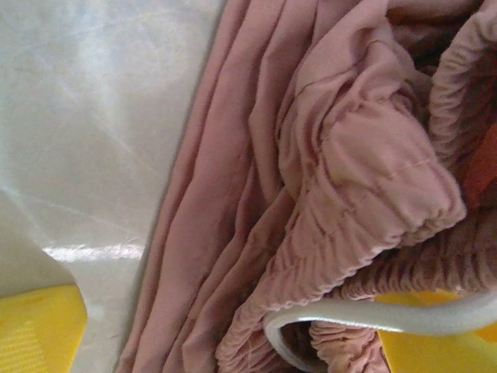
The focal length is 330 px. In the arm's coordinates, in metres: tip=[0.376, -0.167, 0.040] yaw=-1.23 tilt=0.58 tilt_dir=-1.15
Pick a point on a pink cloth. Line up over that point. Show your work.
Pink cloth: pixel (293, 159)
Spot straight below the gripper: (203, 270)
Offset right in the image ≈ 0.024 m
Offset up in the image ≈ 0.037 m
Image right, in the arm's axes = (cos(yaw), sin(yaw)) = (cos(-1.23), sin(-1.23)) = (0.334, -0.942)
Image up, in the arm's axes = (-sin(yaw), cos(yaw)) = (0.942, 0.334)
Move = offset right × image right + offset up × image up = 0.024 × (0.334, -0.942) + 0.037 × (0.942, 0.334) = (0.043, -0.010) m
New position = tip + move = (0.376, -0.167) + (0.043, -0.010) = (0.419, -0.177) m
Length of the move = √(0.043² + (-0.010)²) = 0.044 m
Lined up already (within 0.02 m)? 0.044 ≥ 0.02, so no
